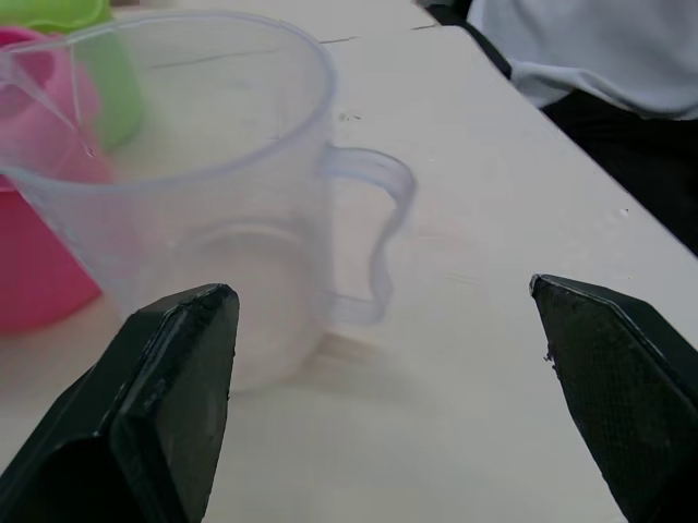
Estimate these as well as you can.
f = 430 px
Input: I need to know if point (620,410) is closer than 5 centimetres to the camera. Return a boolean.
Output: false
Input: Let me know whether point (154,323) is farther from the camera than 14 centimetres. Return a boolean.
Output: false
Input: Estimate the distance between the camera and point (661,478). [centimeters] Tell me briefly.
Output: Roughly 6.0 centimetres from the viewpoint.
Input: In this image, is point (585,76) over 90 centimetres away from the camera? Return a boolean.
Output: false
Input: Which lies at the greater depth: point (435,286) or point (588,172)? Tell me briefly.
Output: Probably point (588,172).
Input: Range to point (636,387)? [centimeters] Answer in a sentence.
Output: I'd say 6.5 centimetres.
